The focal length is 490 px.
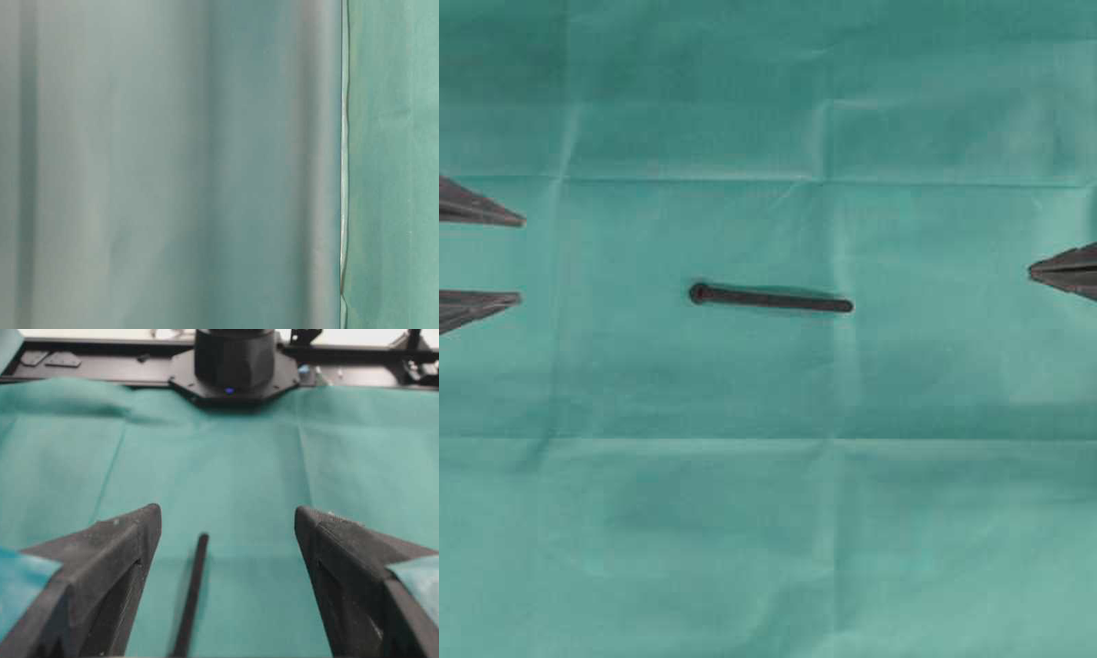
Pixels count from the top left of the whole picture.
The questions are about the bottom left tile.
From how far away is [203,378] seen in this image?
2.461ft

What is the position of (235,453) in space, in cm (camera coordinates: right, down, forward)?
(2.1, -5.4, 66.1)

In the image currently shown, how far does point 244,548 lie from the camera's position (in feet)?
1.684

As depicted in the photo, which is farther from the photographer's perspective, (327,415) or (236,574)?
(327,415)

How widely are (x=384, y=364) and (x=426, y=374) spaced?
0.083m

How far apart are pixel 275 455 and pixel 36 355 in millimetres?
504

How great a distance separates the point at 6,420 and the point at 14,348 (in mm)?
227

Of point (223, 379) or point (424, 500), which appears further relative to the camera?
point (223, 379)

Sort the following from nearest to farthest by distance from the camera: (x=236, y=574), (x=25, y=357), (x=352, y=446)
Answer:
(x=236, y=574) < (x=352, y=446) < (x=25, y=357)

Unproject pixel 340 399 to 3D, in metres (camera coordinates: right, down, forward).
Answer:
(0.180, -0.140, 0.727)

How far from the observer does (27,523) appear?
535 millimetres

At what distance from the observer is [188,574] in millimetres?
485

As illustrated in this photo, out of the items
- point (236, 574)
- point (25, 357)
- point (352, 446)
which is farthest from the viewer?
point (25, 357)

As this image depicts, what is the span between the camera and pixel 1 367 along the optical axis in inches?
31.25

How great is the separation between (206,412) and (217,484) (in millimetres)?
154

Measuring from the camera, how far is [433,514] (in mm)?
562

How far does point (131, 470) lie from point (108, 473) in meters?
0.029

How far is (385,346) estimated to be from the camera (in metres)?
0.870

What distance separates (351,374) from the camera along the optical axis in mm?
826

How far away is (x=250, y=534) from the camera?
0.533 metres

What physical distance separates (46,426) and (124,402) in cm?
11.6

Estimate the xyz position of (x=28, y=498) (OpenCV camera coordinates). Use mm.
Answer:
(-223, 6, 568)

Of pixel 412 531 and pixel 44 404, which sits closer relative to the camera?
pixel 412 531
